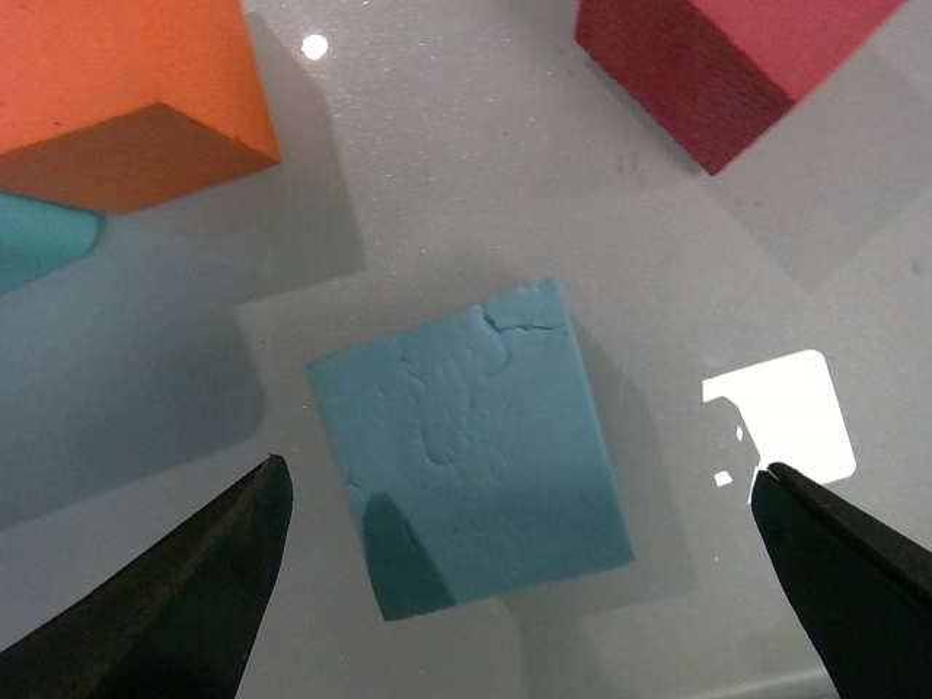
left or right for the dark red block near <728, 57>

Going by the photo, right.

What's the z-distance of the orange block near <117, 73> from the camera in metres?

The depth is 0.131 metres.

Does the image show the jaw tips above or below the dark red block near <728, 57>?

The jaw tips appear below the dark red block near <728, 57> in the image.

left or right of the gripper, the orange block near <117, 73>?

It's left for the orange block near <117, 73>.

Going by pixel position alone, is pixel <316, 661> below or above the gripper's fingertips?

In the 2D image, pixel <316, 661> is below the gripper's fingertips.

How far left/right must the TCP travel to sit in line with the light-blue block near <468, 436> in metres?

It's 0.008 metres to the left.

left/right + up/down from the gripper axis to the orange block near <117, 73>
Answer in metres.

Move the gripper 0.088 metres to the left and 0.060 metres up.

